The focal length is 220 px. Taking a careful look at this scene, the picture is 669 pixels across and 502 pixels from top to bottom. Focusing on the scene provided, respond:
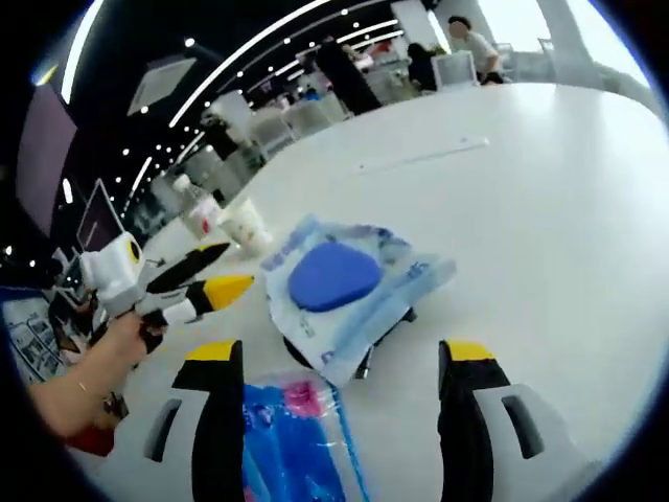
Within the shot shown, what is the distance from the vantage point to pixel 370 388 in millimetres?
130

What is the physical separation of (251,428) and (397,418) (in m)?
0.098

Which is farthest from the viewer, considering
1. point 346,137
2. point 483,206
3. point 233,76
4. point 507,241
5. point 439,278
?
point 233,76

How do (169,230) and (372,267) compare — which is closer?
(372,267)

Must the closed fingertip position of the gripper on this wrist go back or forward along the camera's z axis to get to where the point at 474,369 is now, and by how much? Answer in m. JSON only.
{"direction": "back", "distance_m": 0.058}

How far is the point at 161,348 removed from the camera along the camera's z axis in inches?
11.14

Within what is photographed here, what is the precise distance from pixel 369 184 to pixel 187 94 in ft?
16.675

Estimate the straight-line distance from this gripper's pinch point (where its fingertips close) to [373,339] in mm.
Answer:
20

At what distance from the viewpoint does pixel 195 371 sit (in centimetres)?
6.7

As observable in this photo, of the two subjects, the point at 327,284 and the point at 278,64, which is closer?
the point at 327,284

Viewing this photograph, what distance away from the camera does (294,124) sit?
2388 millimetres

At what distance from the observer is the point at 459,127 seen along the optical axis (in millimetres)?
355

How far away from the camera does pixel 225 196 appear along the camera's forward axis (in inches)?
159.48

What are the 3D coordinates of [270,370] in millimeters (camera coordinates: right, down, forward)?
(-63, 114, 174)

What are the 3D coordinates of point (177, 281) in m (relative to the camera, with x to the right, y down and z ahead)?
(-0.195, 0.042, 0.214)

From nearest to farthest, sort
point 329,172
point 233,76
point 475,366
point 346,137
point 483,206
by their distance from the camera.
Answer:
point 475,366
point 483,206
point 329,172
point 346,137
point 233,76

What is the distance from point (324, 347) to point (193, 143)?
5.667 meters

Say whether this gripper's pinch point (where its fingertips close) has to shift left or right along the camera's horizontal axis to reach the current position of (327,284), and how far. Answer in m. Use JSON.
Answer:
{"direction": "left", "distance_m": 0.020}

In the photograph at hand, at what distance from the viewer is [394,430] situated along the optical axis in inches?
3.96

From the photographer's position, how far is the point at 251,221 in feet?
1.017

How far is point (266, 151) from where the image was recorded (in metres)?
2.558

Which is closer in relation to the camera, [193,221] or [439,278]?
[439,278]

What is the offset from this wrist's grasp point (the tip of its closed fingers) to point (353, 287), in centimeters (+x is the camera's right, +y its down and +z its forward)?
(0.0, -2.5, 3.7)

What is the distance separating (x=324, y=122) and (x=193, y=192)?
1999 millimetres

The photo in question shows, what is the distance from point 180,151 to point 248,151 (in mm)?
2357

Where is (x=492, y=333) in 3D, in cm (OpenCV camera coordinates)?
(10.4, 5.8, 11.5)

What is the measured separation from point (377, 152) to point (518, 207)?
310mm
